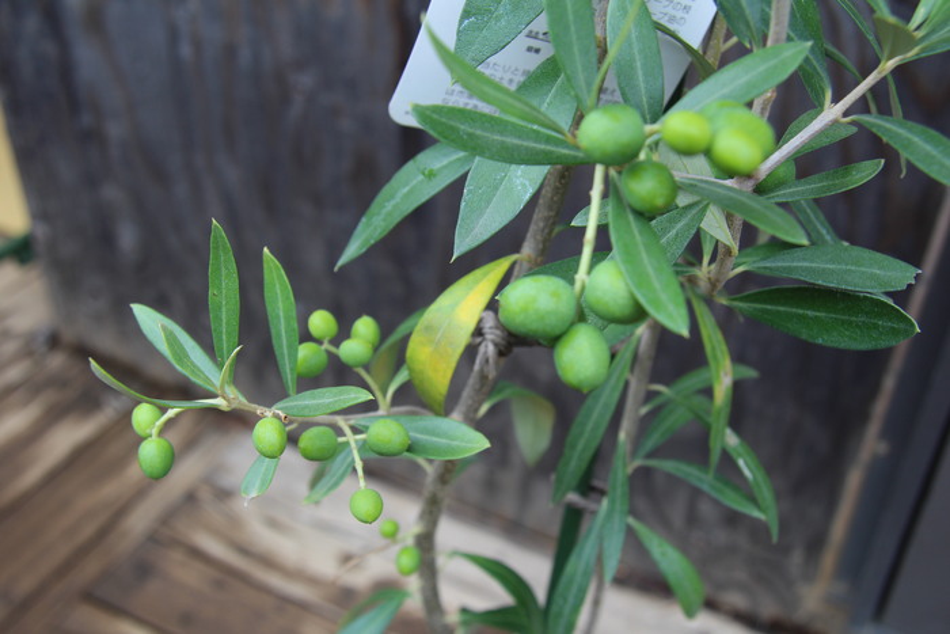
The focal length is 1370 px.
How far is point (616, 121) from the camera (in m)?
0.285
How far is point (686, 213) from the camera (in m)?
0.349
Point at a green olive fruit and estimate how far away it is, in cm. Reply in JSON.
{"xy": [611, 135], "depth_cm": 28.4}
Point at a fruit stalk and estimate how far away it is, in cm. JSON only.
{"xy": [591, 231], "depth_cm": 30.3}
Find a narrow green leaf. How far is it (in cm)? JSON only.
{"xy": [505, 178], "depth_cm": 36.0}
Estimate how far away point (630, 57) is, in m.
0.343
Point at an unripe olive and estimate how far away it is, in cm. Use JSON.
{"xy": [538, 307], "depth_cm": 30.3}
